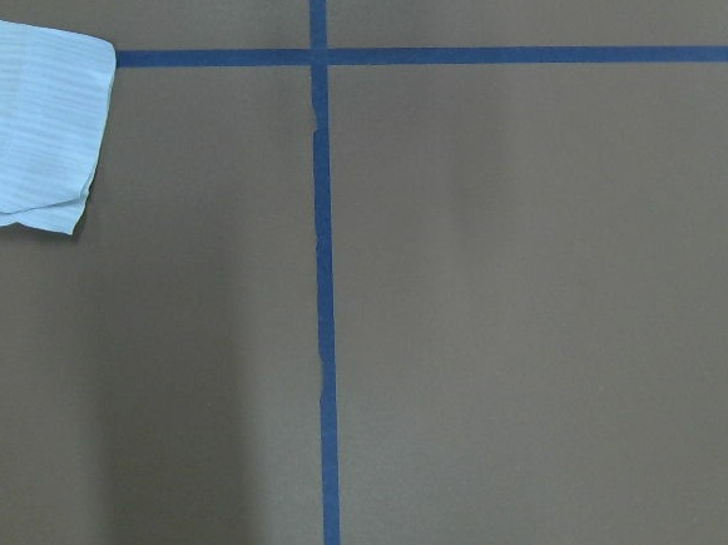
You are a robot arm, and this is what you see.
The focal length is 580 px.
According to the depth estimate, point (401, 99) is 0.350 metres from the camera.
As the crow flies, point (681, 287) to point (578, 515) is 0.157 metres.
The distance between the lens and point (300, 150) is 0.348 metres.
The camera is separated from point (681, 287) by 0.360 metres.
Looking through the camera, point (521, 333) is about 0.358 metres away.
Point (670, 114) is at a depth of 0.357 metres.
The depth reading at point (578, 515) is 0.363 metres.
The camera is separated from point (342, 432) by 0.355 metres.
